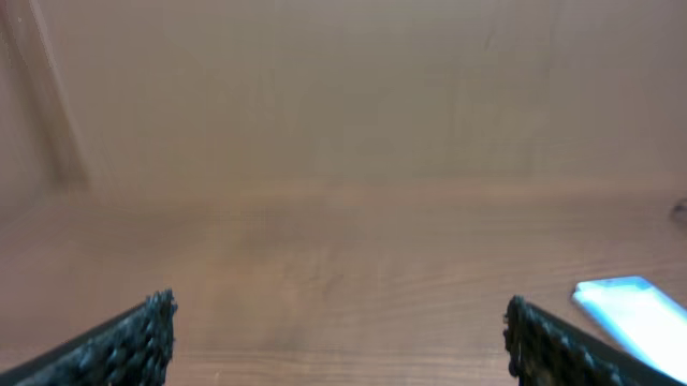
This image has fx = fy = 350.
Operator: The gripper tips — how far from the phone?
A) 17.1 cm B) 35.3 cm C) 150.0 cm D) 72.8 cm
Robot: B)
